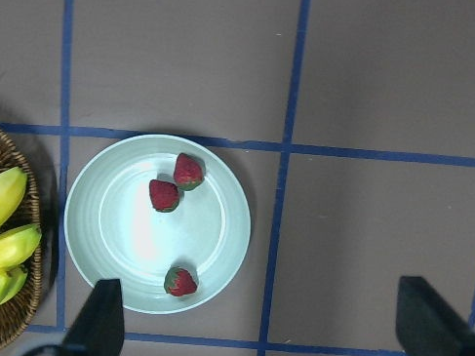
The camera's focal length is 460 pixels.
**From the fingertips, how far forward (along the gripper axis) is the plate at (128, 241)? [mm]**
327 millimetres

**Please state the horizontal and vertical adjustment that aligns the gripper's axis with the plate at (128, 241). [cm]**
left by 12.7 centimetres; down by 10.3 centimetres

